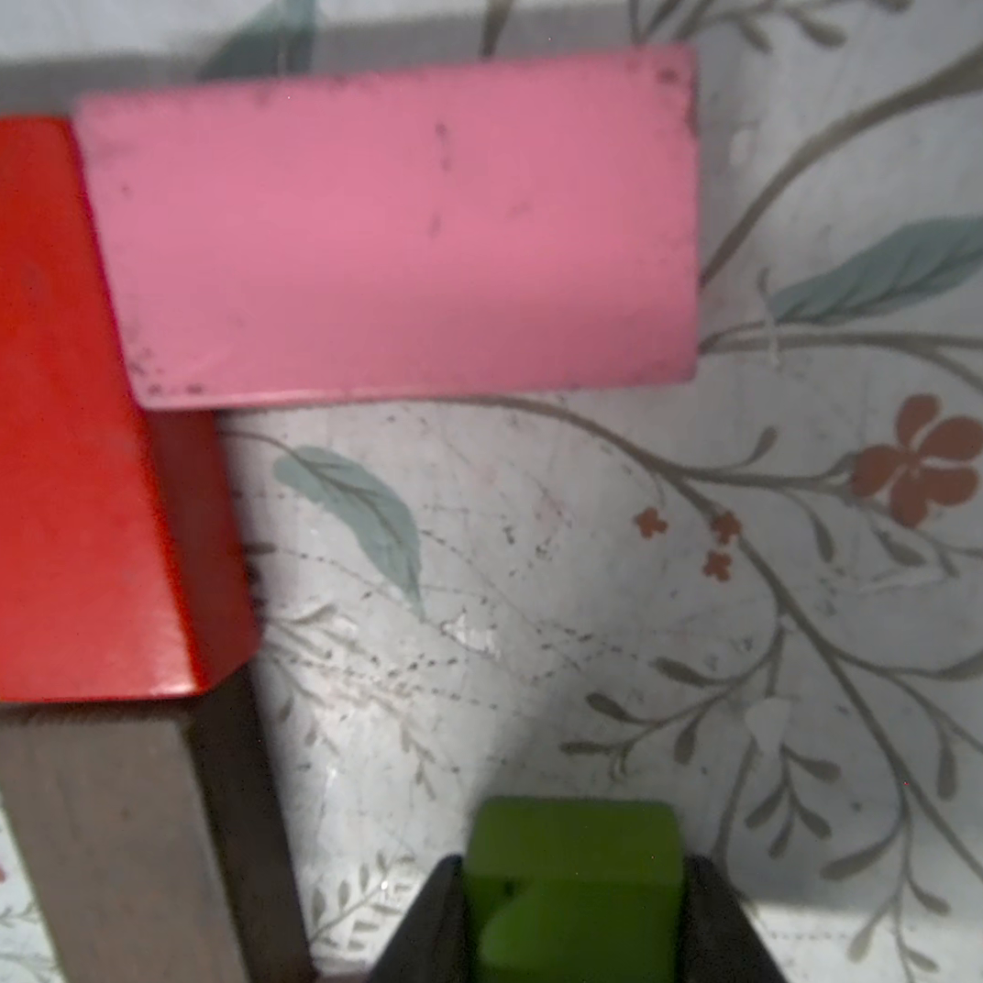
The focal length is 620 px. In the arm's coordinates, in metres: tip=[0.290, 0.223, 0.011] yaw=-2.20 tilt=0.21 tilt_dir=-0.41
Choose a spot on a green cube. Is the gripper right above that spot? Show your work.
Green cube: pixel (574, 921)
Going straight down, the gripper lands at: (586, 892)
Error right in the image ≈ -0.001 m
Error up in the image ≈ 0.007 m (as if seen from straight overhead; perspective puts the point's pixel below the landing spot)
Image right, in the arm's axes = (cos(yaw), sin(yaw)) = (cos(-2.20), sin(-2.20)) = (-0.589, -0.808)
Image up, in the arm's axes = (-sin(yaw), cos(yaw)) = (0.808, -0.589)
Move = error right * image right + error up * image up = -0.001 * (-0.589, -0.808) + 0.007 * (0.808, -0.589) = (0.006, -0.003) m
Target = tip + move = (0.290, 0.223) + (0.006, -0.003) = (0.296, 0.220) m
Distance to move = sqrt(0.006^2 + (-0.003)^2) = 0.007 m
Lined up (within 0.02 m)? 0.007 < 0.02, so yes
